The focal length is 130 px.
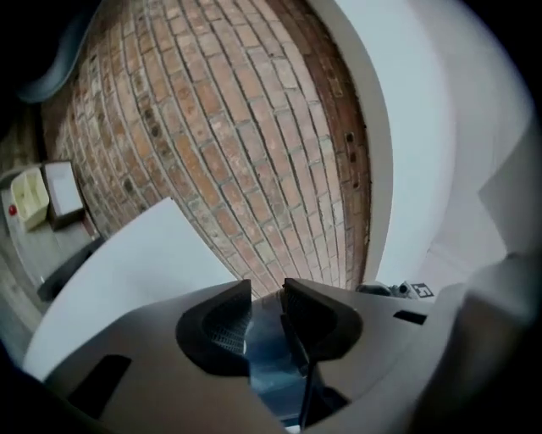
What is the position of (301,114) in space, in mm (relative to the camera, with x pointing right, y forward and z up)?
(105, 326, 316)

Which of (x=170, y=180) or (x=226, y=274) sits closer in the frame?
(x=170, y=180)

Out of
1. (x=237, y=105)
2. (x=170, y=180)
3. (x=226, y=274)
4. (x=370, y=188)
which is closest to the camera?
(x=237, y=105)

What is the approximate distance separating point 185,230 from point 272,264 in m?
0.363

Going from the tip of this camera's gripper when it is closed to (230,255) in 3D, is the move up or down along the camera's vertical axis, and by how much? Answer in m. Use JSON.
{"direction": "down", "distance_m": 0.095}

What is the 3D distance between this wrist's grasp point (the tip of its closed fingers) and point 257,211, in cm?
32.1

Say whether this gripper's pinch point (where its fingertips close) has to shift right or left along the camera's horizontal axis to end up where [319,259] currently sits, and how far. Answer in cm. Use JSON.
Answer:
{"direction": "right", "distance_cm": 24.9}

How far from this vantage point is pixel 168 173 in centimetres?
31.2

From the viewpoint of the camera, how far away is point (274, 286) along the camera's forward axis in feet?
1.955

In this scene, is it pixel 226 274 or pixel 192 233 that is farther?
pixel 226 274

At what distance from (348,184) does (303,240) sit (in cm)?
29.5

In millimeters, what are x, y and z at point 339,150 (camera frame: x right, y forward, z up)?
(256, 396, 238)

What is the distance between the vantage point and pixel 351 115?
0.348 meters

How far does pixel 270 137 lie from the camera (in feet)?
1.116

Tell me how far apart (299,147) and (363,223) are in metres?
0.510

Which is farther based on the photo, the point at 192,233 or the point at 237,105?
the point at 192,233

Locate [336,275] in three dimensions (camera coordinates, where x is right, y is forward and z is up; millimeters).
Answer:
(425, 697, -363)

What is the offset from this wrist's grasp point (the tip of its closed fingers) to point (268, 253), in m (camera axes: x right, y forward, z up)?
(-0.004, 0.388, -0.092)

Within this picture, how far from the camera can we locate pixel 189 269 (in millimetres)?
273

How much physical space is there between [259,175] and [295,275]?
49.7cm

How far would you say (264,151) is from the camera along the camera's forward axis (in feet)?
1.157

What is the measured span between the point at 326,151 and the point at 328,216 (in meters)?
0.254

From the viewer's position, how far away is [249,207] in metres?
0.412

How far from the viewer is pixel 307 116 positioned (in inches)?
13.06

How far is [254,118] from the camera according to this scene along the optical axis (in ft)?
1.013

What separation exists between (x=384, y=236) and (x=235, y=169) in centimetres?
68.2

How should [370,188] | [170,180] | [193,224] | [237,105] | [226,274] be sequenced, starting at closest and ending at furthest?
1. [237,105]
2. [170,180]
3. [193,224]
4. [226,274]
5. [370,188]
